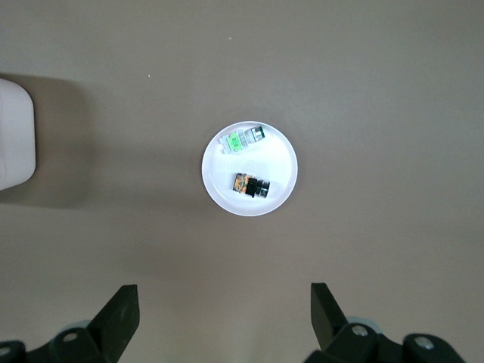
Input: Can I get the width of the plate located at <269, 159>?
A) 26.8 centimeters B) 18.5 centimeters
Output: B
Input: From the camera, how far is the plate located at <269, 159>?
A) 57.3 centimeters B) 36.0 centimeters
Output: A
